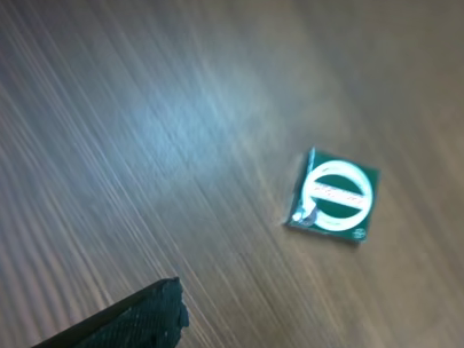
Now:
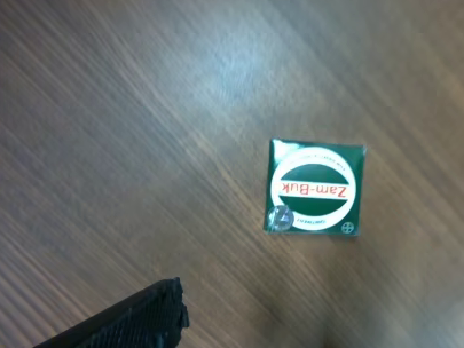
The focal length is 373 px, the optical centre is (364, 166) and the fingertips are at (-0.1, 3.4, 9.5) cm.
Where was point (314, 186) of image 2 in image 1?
[338, 193]
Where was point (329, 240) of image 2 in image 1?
[333, 247]
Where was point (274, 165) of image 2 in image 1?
[308, 170]
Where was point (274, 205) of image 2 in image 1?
[303, 202]
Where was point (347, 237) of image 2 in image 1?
[351, 246]
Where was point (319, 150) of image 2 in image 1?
[346, 165]
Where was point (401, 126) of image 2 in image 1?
[402, 166]
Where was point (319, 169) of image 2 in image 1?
[343, 180]
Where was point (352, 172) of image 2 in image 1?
[370, 187]
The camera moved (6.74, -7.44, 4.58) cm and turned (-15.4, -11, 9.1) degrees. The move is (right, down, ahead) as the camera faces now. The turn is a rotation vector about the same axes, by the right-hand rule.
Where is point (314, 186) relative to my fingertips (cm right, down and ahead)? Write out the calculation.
Match in image 1: (338, 193)
Lens distortion: small
Without the rotation = (338, 193) rotated by (15.4, 11, -9.1) degrees = (407, 90)
Disparity in y = 90 − 186 = -96 px
Pixels from centre = 90 − 166 = -76 px
Depth = (focal length × move down − pixels from centre × move ahead) / disparity = (373 × (-7.44) − (-76) × 4.58) / (-96) = (-2775.12 − (-348.08)) / (-96) = -2427.04 / (-96) = 25.3 cm
Right of the camera = (x − centre x) × depth / focal length = (314 − 364) × 25.3 / 373 = -3.4 cm
Down from the camera = (y − centre y) × depth / focal length = (186 − 166) × 25.3 / 373 = 1.4 cm
Offset = (right, down, depth) − fingertips = (-3.4, 1.4, 25.3) − (-0.1, 3.4, 9.5) = (-3.3, -2.0, 15.8) cm
Between the fingers? no
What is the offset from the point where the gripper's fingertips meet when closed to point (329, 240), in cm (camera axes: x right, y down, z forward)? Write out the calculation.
Match in image 1: (333, 247)
Lens distortion: small
Without the rotation = (333, 247) rotated by (15.4, 11, -9.1) degrees = (410, 144)
Disparity in y = 144 − 240 = -96 px
Pixels from centre = 144 − 166 = -22 px
Depth = (focal length × move down − pixels from centre × move ahead) / disparity = (373 × (-7.44) − (-22) × 4.58) / (-96) = (-2775.12 − (-100.76)) / (-96) = -2674.36 / (-96) = 27.9 cm
Right of the camera = (x − centre x) × depth / focal length = (329 − 364) × 27.9 / 373 = -2.6 cm
Down from the camera = (y − centre y) × depth / focal length = (240 − 166) × 27.9 / 373 = 5.5 cm
Offset = (right, down, depth) − fingertips = (-2.6, 5.5, 27.9) − (-0.1, 3.4, 9.5) = (-2.5, 2.1, 18.4) cm
Between the fingers? no
